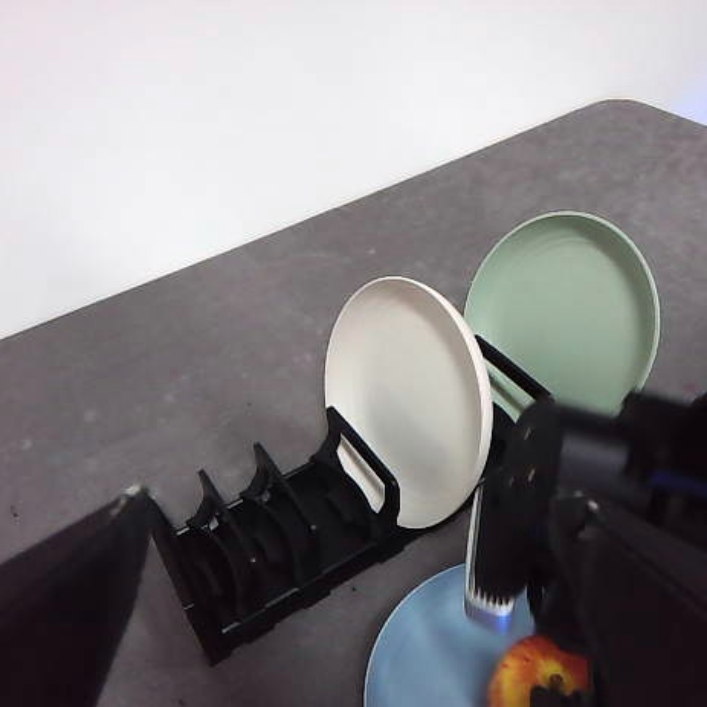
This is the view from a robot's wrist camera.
To drag the apple at pixel x=535, y=663 toward the centre of the photo, which way should it be pulled, right or left?
Answer: left
Would the apple at pixel x=535, y=663 survive a crop that discards everything to the right of the gripper?
Answer: no
